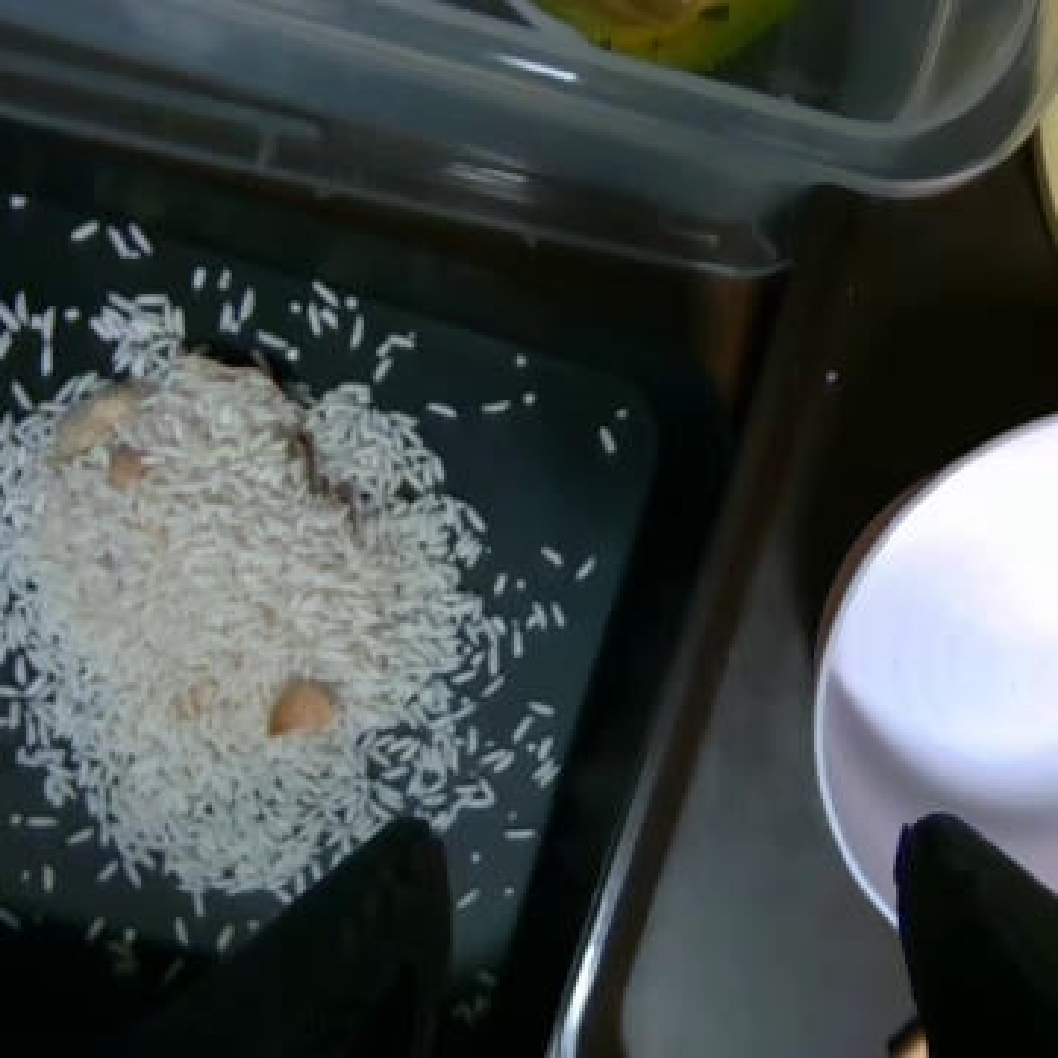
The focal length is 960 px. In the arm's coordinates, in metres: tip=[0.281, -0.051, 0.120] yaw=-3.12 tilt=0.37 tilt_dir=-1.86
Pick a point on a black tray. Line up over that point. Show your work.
Black tray: at (42, 980)
Going straight down, the gripper lands at: (596, 617)
Gap right in the picture ≈ -0.128 m
Gap up in the picture ≈ -0.084 m
Picture right, in the arm's axes = (cos(yaw), sin(yaw)) = (cos(-3.12), sin(-3.12)) = (-1.000, -0.022)
Picture up, in the arm's axes = (-sin(yaw), cos(yaw)) = (0.022, -1.000)
Move = gap right × picture right + gap up × picture up = -0.128 × (-1.000, -0.022) + (-0.084) × (0.022, -1.000) = (0.126, 0.087) m
Goal = tip + move = (0.281, -0.051) + (0.126, 0.087) = (0.407, 0.036) m
Distance to move = √(0.126² + 0.087²) = 0.153 m
Lined up to begin with (within 0.02 m)? 0.153 ≥ 0.02, so no
